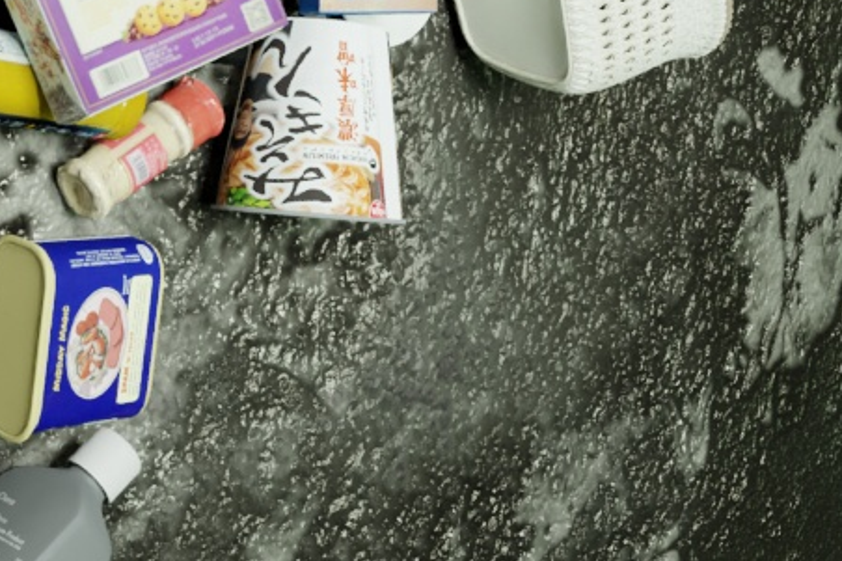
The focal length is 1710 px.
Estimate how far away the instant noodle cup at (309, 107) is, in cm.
109.0
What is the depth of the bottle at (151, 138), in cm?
103.9
